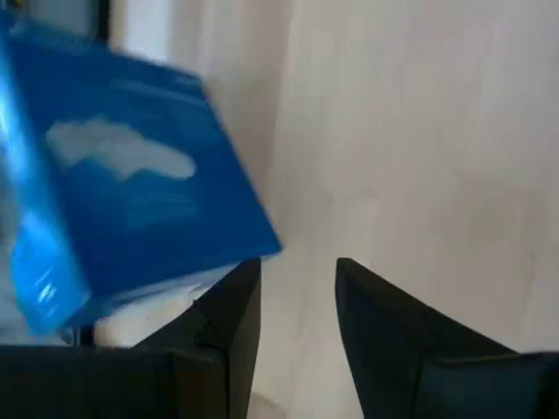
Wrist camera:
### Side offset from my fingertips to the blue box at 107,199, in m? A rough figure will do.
left: 0.10 m

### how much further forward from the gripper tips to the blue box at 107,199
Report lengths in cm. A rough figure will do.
11 cm

